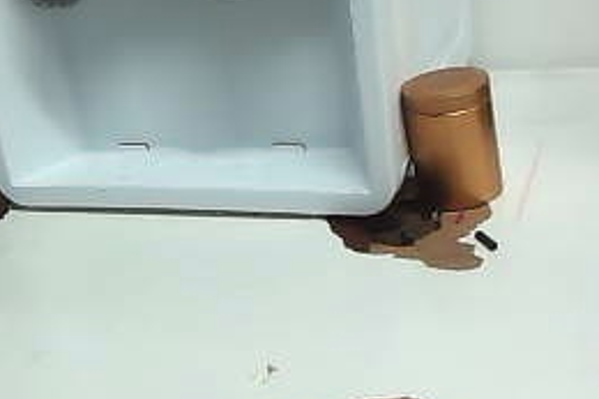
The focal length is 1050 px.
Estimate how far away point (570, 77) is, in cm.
71.0
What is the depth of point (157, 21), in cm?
59.4
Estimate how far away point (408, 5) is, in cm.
57.4
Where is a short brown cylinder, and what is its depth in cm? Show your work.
Location: (443, 102)
Edges: (442, 71), (461, 208)
Size in the image = sqrt((461 - 442)^2 + (208 - 71)^2) = 138 px
Physical size ≈ 7.3 cm
Depth = focal length * physical size / size in the image = 1050 * 7.3 / 138 = 55.5 cm
